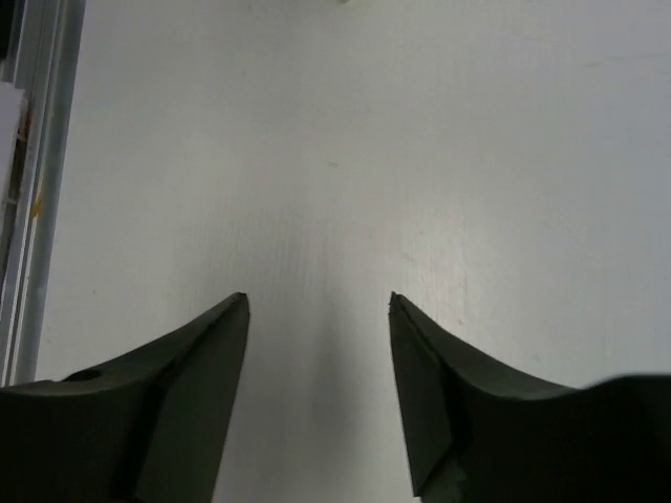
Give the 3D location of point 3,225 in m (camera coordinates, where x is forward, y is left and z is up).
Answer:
(0.294, 0.240, 0.023)

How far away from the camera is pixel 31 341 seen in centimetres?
28.7

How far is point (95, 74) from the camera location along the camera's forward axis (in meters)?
0.308

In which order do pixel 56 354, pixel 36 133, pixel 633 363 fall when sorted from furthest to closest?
1. pixel 36 133
2. pixel 56 354
3. pixel 633 363

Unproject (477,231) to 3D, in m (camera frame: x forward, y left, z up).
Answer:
(0.275, -0.095, 0.018)

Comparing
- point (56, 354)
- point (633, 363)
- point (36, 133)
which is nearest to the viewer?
point (633, 363)

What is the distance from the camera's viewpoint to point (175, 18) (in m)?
0.310

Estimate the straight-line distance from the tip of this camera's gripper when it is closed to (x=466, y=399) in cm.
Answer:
8.9

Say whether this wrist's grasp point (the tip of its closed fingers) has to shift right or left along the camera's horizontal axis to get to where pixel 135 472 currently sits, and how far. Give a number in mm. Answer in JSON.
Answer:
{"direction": "left", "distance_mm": 27}

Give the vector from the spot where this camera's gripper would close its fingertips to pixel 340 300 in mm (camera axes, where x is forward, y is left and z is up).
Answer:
(126, -9, -12)

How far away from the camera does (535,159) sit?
278 millimetres

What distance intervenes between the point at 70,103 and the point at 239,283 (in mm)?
194

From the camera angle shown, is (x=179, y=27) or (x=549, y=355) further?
(x=179, y=27)

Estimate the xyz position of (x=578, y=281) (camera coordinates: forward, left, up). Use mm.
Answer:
(266, -158, -15)

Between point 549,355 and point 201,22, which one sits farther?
point 201,22

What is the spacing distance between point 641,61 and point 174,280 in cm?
35.8

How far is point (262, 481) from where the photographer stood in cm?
26.3

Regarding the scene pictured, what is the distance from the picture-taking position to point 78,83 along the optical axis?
308 millimetres

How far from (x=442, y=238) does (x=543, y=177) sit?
0.264 ft

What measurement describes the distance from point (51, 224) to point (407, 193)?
0.845 feet

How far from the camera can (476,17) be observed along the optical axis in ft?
0.965

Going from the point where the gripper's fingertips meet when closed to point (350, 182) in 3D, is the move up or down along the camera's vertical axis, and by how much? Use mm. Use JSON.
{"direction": "up", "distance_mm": 68}

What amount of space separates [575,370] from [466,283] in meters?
0.087

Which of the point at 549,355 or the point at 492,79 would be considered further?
the point at 492,79

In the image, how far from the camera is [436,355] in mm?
89

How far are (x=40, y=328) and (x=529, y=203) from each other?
35.1 cm

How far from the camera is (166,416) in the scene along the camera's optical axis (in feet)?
0.250
